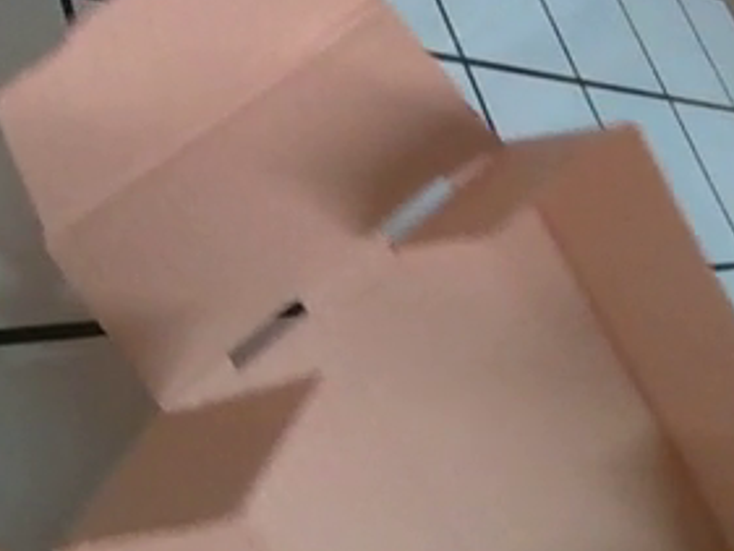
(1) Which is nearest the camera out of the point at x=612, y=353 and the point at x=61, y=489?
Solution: The point at x=61, y=489.
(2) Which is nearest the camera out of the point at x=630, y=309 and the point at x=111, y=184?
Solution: The point at x=111, y=184.
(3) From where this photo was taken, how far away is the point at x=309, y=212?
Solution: 221 mm.
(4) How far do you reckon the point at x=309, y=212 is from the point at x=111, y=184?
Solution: 43 mm.
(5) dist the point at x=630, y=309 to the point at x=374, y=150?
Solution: 72 mm.
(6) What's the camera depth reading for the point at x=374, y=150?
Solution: 226 mm.
